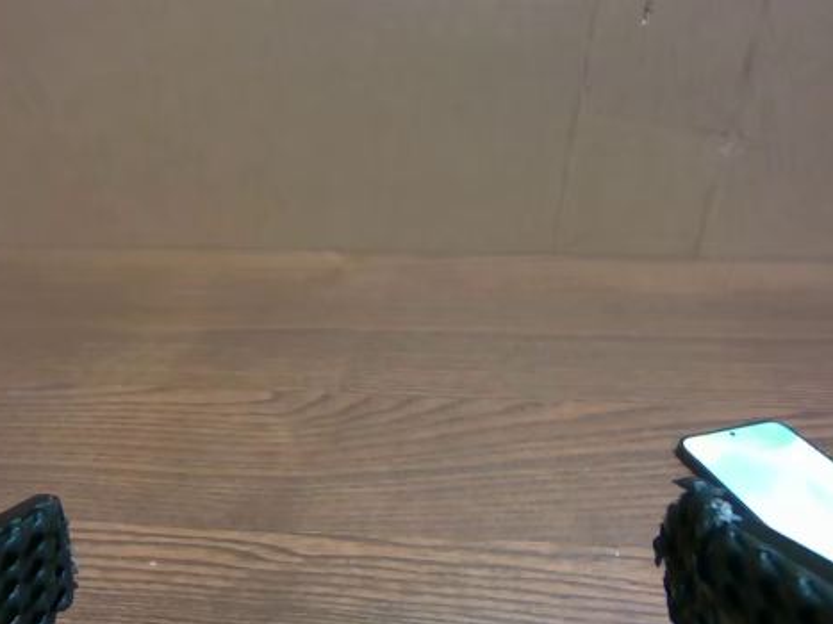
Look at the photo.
Prompt: left or right for the phone
Response: Right.

Prompt: Estimate how much forward motion is left before the fingertips draw even with the phone.
Response: About 16.4 centimeters.

